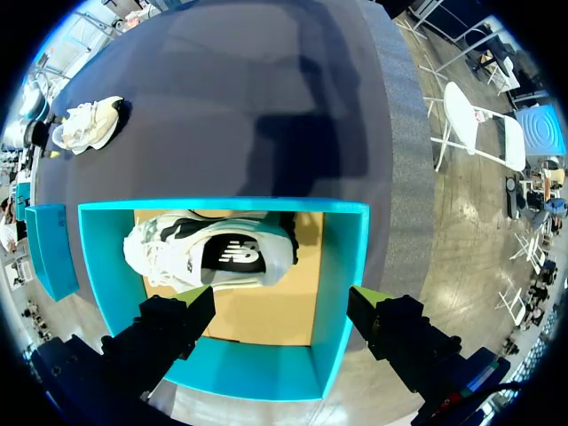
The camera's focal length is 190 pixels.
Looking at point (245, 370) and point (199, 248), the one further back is point (245, 370).
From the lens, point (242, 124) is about 27.0 centimeters away.
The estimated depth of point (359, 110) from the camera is 26.7 centimeters.
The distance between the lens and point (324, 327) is 23.8 centimeters.
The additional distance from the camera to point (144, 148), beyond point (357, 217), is 11.3 centimeters.
